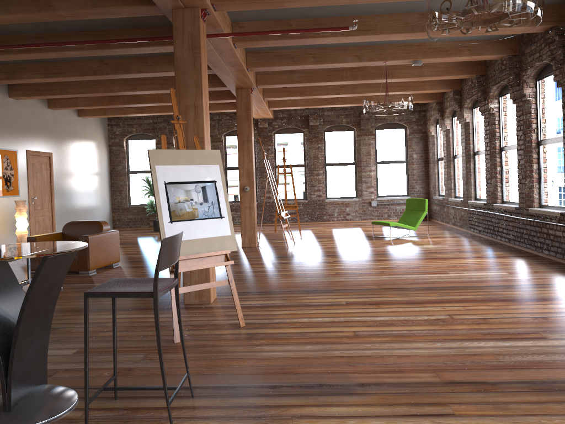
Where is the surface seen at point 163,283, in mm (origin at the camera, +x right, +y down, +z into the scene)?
(-654, 517, 2690)

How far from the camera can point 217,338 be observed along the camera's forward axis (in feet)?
12.9

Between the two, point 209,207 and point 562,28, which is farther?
point 562,28

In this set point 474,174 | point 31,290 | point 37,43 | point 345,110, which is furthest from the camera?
point 345,110

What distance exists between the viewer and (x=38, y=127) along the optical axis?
424 inches

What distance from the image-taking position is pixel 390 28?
640 centimetres

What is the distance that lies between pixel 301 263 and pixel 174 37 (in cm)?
386

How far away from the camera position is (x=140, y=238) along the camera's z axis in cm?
1186

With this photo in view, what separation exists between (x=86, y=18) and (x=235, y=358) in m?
4.05

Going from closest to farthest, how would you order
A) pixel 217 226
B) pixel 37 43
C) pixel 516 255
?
pixel 217 226 → pixel 37 43 → pixel 516 255

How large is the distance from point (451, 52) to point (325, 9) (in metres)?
2.71

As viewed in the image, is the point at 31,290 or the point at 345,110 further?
the point at 345,110

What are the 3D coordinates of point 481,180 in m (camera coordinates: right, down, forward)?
(4.16, -0.18, 10.22)

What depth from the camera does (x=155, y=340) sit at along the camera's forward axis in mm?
3948

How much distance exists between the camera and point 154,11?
5255mm

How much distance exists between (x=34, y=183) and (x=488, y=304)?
9.48 meters

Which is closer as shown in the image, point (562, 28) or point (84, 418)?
point (84, 418)

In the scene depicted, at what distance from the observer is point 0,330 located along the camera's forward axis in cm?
268

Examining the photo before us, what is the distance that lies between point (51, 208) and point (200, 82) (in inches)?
305

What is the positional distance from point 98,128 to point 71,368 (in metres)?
11.5

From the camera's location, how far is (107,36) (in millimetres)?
6602

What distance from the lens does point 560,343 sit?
354 cm

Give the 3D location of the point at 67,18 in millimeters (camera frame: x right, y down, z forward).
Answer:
(-2356, -1872, 5358)
